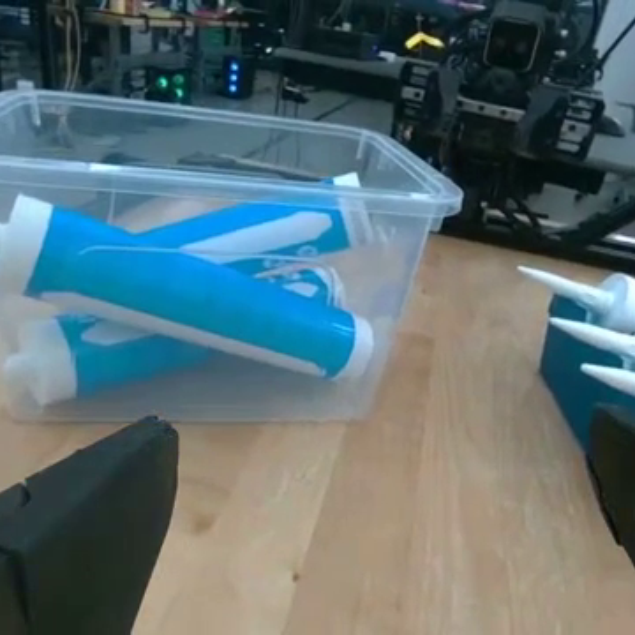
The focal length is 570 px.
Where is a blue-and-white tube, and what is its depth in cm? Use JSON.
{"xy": [76, 263], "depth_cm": 26.3}
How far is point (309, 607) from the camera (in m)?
0.242
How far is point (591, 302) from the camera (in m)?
0.404
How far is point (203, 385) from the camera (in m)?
0.321
